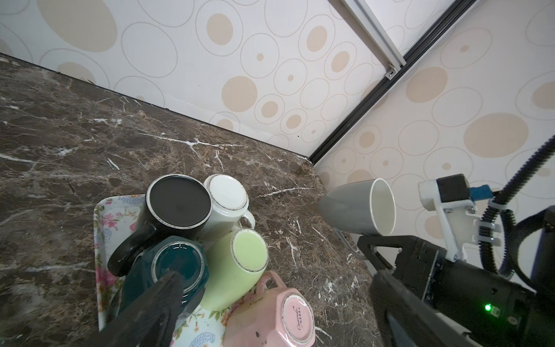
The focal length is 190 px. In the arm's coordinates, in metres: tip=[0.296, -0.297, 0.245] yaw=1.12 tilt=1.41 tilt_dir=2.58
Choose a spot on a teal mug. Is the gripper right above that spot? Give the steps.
Teal mug: at (177, 264)
Where the gripper would land: below the image
Offset right in the image ≈ -0.031 m
Offset up in the image ≈ 0.052 m
Image right, in the arm's axes = (cos(yaw), sin(yaw)) = (cos(1.12), sin(1.12)) = (0.436, 0.900)
Image up, in the arm's axes = (-sin(yaw), cos(yaw)) = (-0.900, 0.436)
Move = offset right × image right + offset up × image up = -0.031 × (0.436, 0.900) + 0.052 × (-0.900, 0.436) = (-0.060, -0.005) m
Goal = tip + move = (0.296, -0.297) + (-0.060, -0.005) = (0.236, -0.302) m
Distance to move = √((-0.060)² + (-0.005)²) = 0.060 m
Lined up (within 0.02 m)? 0.060 ≥ 0.02, so no
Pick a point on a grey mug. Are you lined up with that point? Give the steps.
Grey mug: at (357, 207)
Where the gripper would land: below the image
Offset right in the image ≈ 0.165 m
Offset up in the image ≈ 0.152 m
Image right, in the arm's axes = (cos(yaw), sin(yaw)) = (cos(1.12), sin(1.12)) = (0.436, 0.900)
Image up, in the arm's axes = (-sin(yaw), cos(yaw)) = (-0.900, 0.436)
Move = offset right × image right + offset up × image up = 0.165 × (0.436, 0.900) + 0.152 × (-0.900, 0.436) = (-0.065, 0.215) m
Goal = tip + move = (0.296, -0.297) + (-0.065, 0.215) = (0.231, -0.082) m
Distance to move = √((-0.065)² + 0.215²) = 0.225 m
Lined up (within 0.02 m)? 0.225 ≥ 0.02, so no
